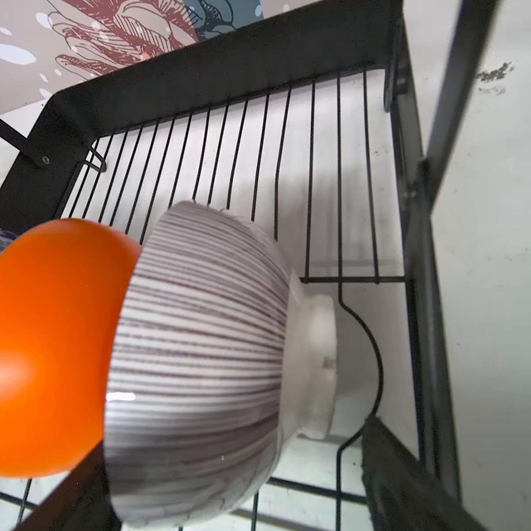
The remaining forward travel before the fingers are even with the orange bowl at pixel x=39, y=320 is 2.4 centimetres.
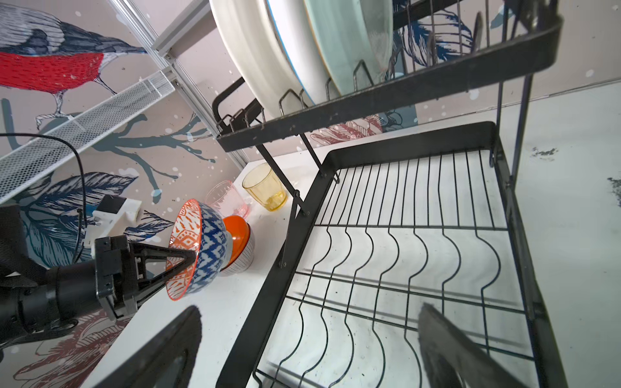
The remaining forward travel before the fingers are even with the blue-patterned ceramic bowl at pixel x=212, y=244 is 15.3 centimetres.
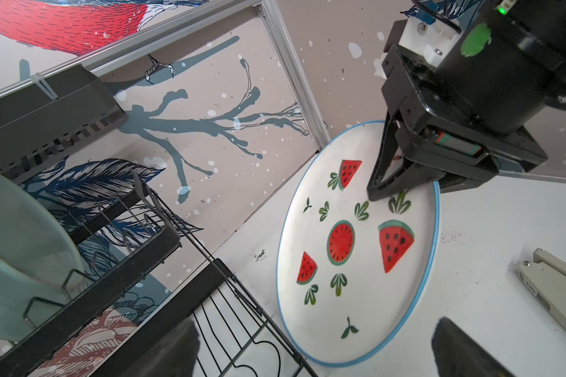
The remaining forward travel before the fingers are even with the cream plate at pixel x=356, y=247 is 12.1 centimetres.
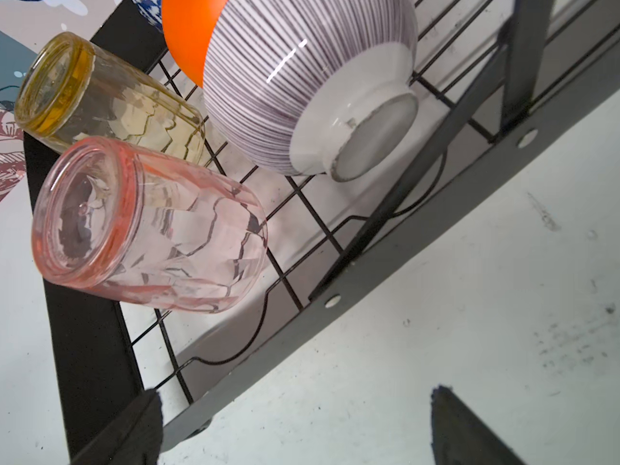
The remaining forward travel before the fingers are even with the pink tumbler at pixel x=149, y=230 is 6.0 centimetres.
